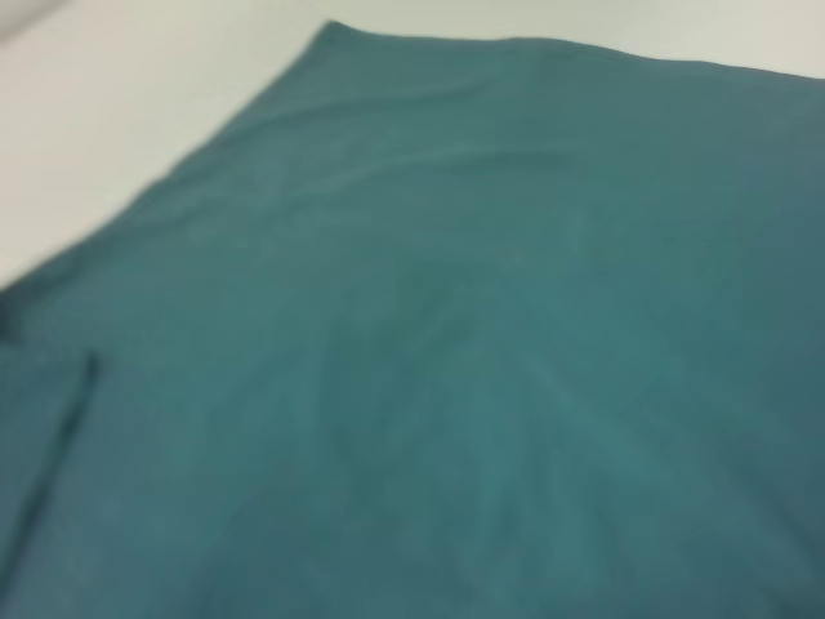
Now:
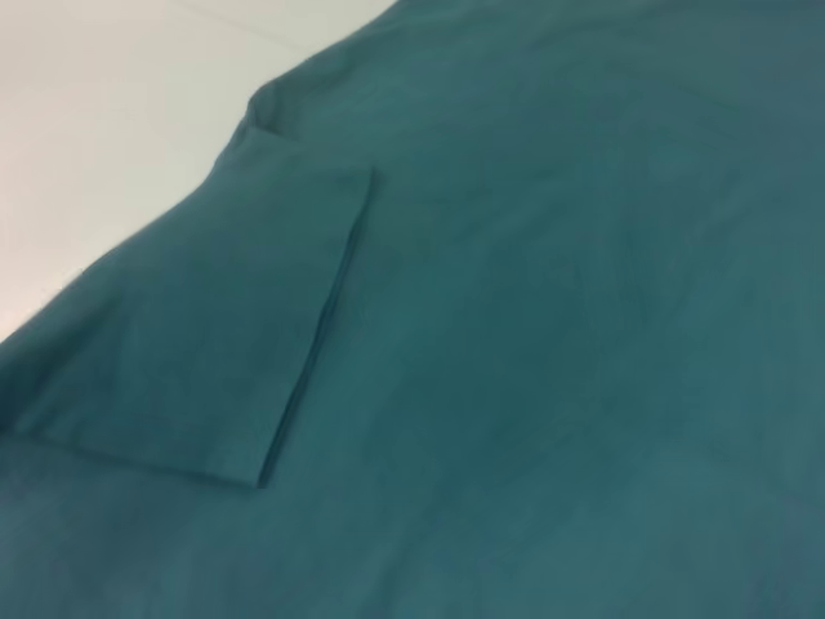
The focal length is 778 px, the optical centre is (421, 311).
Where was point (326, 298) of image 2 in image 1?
[20, 483]
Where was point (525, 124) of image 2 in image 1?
[227, 282]
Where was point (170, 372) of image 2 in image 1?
out of view
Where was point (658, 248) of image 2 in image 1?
[342, 380]
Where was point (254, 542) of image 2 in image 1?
out of view
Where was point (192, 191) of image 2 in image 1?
out of view
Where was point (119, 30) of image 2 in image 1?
out of view
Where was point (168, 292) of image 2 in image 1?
out of view
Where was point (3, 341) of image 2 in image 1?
out of view
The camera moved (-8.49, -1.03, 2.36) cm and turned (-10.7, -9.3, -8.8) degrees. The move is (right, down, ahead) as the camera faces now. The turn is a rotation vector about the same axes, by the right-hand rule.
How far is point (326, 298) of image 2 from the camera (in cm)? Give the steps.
Same point in image 1: (20, 483)
Lens distortion: small
With the camera's turn undone = (20, 483) rotated by (10.7, 9.3, 8.8) degrees = (165, 280)
Disparity in x = 165 - 326 = -161 px
Pixels from centre = 165 - 421 = -256 px
Depth = (focal length × move right - pixels from centre × move ahead) / disparity = (778 × (-8.49) - (-256) × 2.36) / (-161) = (-6605.22 - (-604.16)) / (-161) = -6001.06 / (-161) = 37.3 cm
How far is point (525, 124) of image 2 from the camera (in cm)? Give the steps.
Same point in image 1: (227, 282)
Lens distortion: small
With the camera's turn undone = (227, 282) rotated by (10.7, 9.3, 8.8) degrees = (371, 117)
Disparity in x = 371 - 525 = -154 px
Pixels from centre = 371 - 421 = -50 px
Depth = (focal length × move right - pixels from centre × move ahead) / disparity = (778 × (-8.49) - (-50) × 2.36) / (-154) = (-6605.22 - (-118)) / (-154) = -6487.22 / (-154) = 42.1 cm
